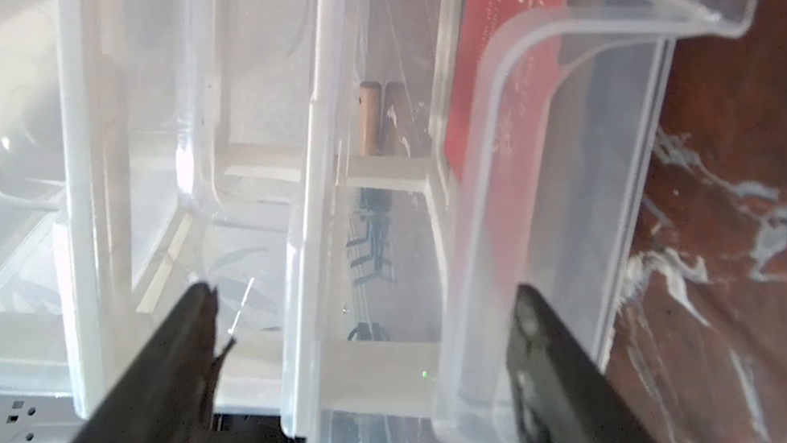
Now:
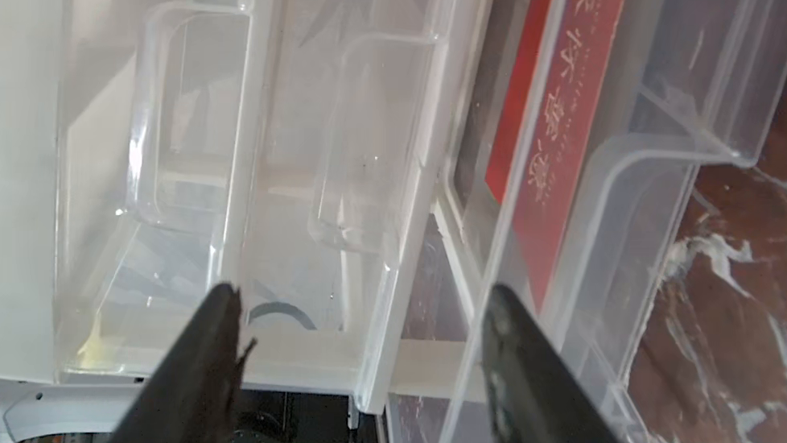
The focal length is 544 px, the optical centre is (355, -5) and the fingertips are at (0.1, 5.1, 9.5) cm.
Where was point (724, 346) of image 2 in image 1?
[687, 384]
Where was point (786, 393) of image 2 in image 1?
out of view
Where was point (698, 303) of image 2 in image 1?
[657, 330]
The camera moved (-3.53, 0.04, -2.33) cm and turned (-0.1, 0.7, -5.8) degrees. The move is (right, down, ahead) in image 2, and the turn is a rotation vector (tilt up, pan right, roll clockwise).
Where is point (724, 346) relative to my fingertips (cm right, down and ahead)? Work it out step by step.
In image 1: (687, 384)
Lens distortion: small
Without the rotation = (687, 384) rotated by (0.1, -0.7, 5.8) degrees = (637, 411)
Shift in x = 637 − 724 = -87 px
Pixels from centre = 637 − 355 = 282 px
Depth = (focal length × move right − pixels from centre × move ahead) / shift = (544 × (-3.53) − 282 × (-2.33)) / (-87) = (-1920.32 − (-657.06)) / (-87) = -1263.26 / (-87) = 14.5 cm
Right of the camera ≈ 9.9 cm
Down from the camera ≈ 8.7 cm
Offset = (right, down, depth) − fingertips = (9.9, 8.7, 14.5) − (0.1, 5.1, 9.5) = (9.8, 3.6, 5.0) cm
Between the fingers? no
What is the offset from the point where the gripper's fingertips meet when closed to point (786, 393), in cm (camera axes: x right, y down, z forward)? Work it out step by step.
In image 1: out of view, so can't triangulate
Estimated depth ≈ 12.9 cm
Right of the camera ≈ 10.3 cm
Down from the camera ≈ 8.8 cm
Offset = (right, down, depth) − fingertips = (10.3, 8.8, 12.9) − (0.1, 5.1, 9.5) = (10.2, 3.7, 3.4) cm
Between the fingers? no
